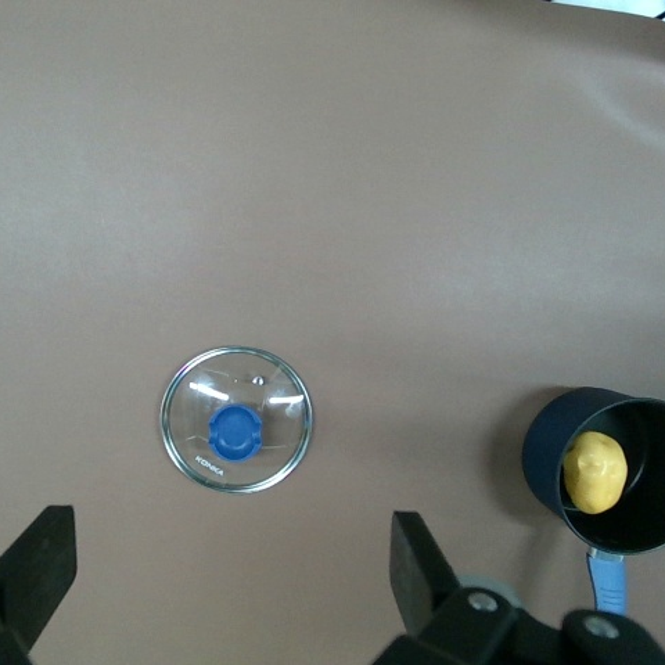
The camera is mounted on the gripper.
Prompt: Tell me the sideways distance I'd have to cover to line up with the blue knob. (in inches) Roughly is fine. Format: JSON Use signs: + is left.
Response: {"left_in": 1}

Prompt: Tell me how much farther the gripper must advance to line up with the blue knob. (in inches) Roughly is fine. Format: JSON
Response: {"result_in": 16}

